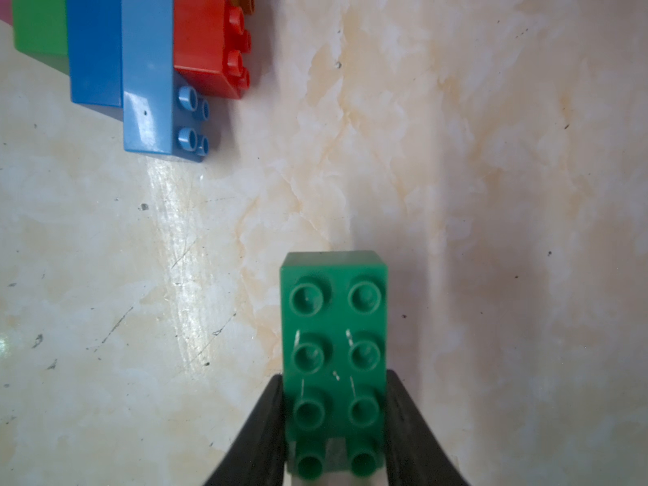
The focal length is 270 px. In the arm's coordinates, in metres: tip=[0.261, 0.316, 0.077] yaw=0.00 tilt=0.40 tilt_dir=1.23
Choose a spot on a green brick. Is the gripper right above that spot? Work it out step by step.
Green brick: at (332, 284)
Spot straight below the gripper: (337, 390)
Offset right in the picture ≈ -0.003 m
Offset up in the picture ≈ 0.038 m
Picture right, in the arm's axes = (cos(yaw), sin(yaw)) = (cos(0.00), sin(0.00)) = (1.000, 0.000)
Picture up, in the arm's axes = (-sin(yaw), cos(yaw)) = (0.000, 1.000)
Move = offset right * picture right + offset up * picture up = -0.003 * (1.000, 0.000) + 0.038 * (0.000, 1.000) = (-0.003, 0.038) m
Target = tip + move = (0.261, 0.316) + (-0.003, 0.038) = (0.258, 0.354) m
Length of the move = sqrt((-0.003)^2 + 0.038^2) = 0.038 m
Lined up (within 0.02 m)? 0.038 >= 0.02, so no
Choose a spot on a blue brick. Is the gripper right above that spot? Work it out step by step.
Blue brick: at (92, 15)
Spot straight below the gripper: (337, 390)
Offset right in the picture ≈ -0.091 m
Offset up in the picture ≈ 0.127 m
Picture right, in the arm's axes = (cos(yaw), sin(yaw)) = (cos(0.00), sin(0.00)) = (1.000, 0.000)
Picture up, in the arm's axes = (-sin(yaw), cos(yaw)) = (0.000, 1.000)
Move = offset right * picture right + offset up * picture up = -0.091 * (1.000, 0.000) + 0.127 * (0.000, 1.000) = (-0.091, 0.127) m
Target = tip + move = (0.261, 0.316) + (-0.091, 0.127) = (0.170, 0.443) m
Length of the move = sqrt((-0.091)^2 + 0.127^2) = 0.156 m
Lined up (within 0.02 m)? 0.156 >= 0.02, so no
